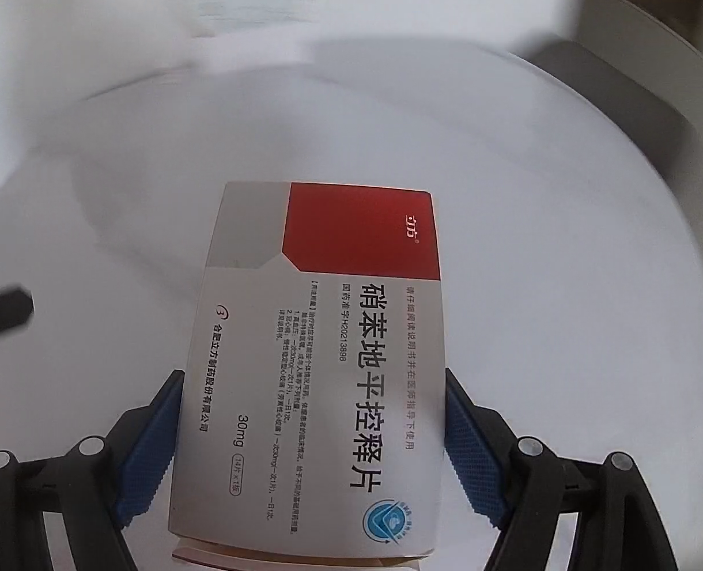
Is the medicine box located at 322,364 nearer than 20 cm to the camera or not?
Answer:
Yes
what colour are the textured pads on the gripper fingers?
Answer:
Dark blue
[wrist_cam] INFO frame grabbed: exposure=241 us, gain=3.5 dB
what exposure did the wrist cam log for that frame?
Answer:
The logged exposure was 241 us.
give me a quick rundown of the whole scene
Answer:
A gripper has a medicine carton between its two fingers, over a round white table. The carton is printed with Chinese text. There's a grey shape past the table's edge at the upper right, and a small dark object pokes in from the left.
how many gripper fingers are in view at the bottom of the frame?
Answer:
Two
